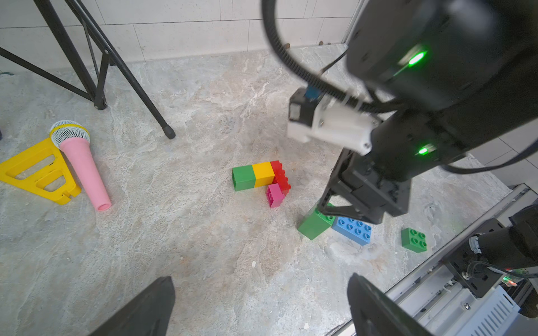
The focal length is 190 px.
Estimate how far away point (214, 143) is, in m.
0.405
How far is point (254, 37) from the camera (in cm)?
62.5
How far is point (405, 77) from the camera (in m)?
0.114
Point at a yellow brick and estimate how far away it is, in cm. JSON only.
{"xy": [263, 175], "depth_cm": 35.0}
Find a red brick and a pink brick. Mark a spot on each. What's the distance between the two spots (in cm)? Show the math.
Red brick: pixel (280, 175), depth ≈ 35.6 cm
Pink brick: pixel (274, 195), depth ≈ 33.3 cm
Difference across the image ≈ 3.7 cm
Depth difference = 35.6 - 33.3 = 2.3 cm
Total distance = √(difference across the image² + depth difference²) = √(3.7² + 2.3²) = 4.4 cm
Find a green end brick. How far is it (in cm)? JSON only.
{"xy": [242, 178], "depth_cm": 34.0}
